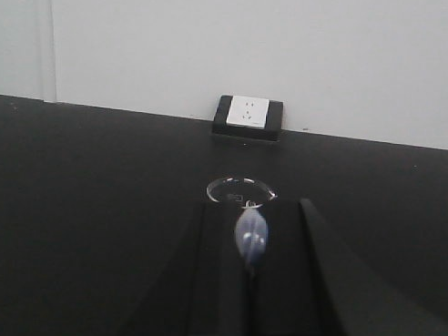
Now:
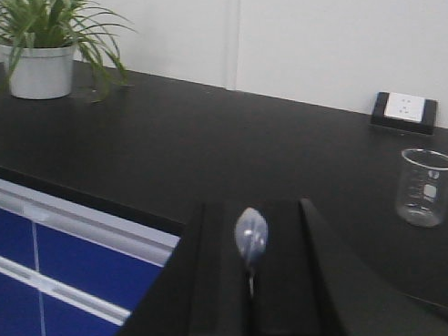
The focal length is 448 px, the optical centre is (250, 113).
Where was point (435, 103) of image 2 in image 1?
[281, 105]
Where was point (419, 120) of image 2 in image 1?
[263, 126]
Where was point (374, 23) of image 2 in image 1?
[208, 16]
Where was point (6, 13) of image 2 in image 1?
out of view
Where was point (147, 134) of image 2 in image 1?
out of view
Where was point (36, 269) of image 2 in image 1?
out of view
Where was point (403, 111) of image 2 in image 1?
[247, 117]
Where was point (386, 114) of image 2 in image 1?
[228, 121]
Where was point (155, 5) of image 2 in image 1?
out of view
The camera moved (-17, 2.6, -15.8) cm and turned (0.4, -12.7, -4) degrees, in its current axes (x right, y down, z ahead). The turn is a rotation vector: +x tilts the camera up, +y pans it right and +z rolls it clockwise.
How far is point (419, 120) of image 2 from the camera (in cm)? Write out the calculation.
In image 1: (263, 126)
Lens distortion: small
Corrected for the turn = (263, 126) rotated by (-0.4, 12.7, 4) degrees = (364, 134)
Disparity in x = 364 − 419 = -55 px
Pixels from centre = 364 − 250 = 114 px
Depth = (focal length × move right − pixels from centre × move ahead) / disparity = (448 × (-17) − 114 × (-15.8)) / (-55) = (-7616 − (-1801.2)) / (-55) = -5814.8 / (-55) = 105.7 cm
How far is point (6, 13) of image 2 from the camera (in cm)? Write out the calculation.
In image 1: out of view, so can't triangulate
Depth ≈ 106.4 cm
